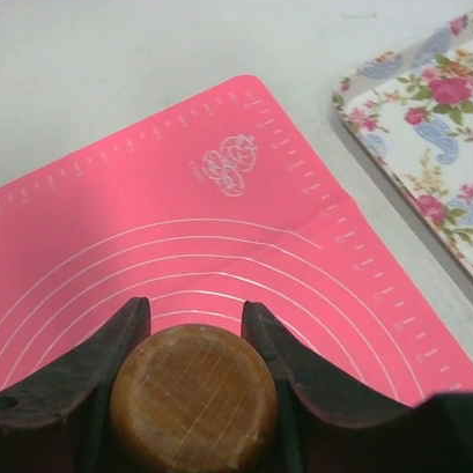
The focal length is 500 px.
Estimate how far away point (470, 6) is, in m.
0.353
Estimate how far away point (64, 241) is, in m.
0.313
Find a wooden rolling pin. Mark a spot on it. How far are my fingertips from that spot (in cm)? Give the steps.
Where the fingertips would meet: at (195, 313), depth ≈ 14.9 cm
Wooden rolling pin: at (193, 393), depth ≈ 8.3 cm
Ahead = object depth - fingertip depth = 8.3 - 14.9 = -6.6 cm
Right of the fingertips ≈ 0.1 cm
Down from the fingertips ≈ 0.5 cm
Straight-line distance = √(ahead² + right² + down²) = √((-6.6)² + 0.1² + 0.5²) = 6.6 cm
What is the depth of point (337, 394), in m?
0.079
